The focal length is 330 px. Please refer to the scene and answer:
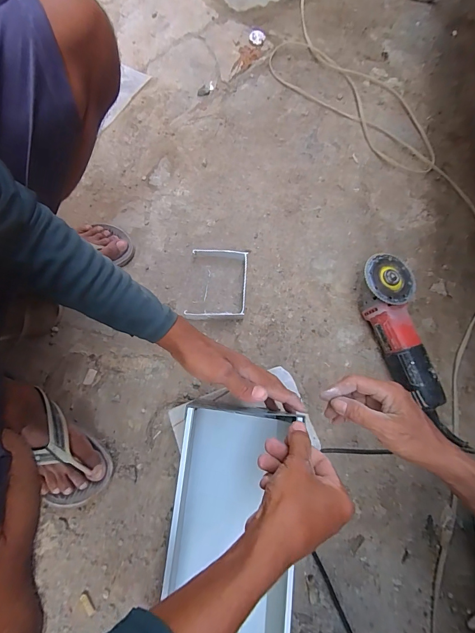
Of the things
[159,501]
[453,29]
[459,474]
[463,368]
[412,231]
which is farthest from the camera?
[453,29]

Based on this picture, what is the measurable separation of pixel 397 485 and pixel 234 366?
379mm

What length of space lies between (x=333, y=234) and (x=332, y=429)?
14.62 inches

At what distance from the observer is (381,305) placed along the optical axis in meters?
0.591

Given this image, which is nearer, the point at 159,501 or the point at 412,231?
the point at 159,501

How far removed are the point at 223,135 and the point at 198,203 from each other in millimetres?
178

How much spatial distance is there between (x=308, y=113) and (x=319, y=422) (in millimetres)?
664

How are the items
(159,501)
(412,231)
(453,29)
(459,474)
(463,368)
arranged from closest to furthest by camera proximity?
(459,474)
(159,501)
(463,368)
(412,231)
(453,29)

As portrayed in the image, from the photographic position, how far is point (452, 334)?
649mm

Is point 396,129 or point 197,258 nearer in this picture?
point 197,258

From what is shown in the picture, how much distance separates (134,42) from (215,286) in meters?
0.680

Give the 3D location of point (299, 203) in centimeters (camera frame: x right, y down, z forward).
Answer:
(12.9, -24.2, 68.9)

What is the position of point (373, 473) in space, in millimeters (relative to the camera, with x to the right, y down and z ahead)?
(220, 253, 584)

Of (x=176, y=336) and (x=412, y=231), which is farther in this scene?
(x=412, y=231)

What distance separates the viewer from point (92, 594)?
1.708 ft

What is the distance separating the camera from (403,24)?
784 millimetres

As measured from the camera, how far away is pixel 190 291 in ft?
2.095

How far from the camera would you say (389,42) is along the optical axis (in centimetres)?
78.6

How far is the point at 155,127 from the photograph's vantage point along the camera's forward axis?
717 millimetres

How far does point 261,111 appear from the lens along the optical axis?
2.424 ft

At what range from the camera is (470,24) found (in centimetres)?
78.7

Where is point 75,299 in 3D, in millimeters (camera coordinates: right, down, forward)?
(-182, -21, 365)

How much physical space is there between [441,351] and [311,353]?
0.242m
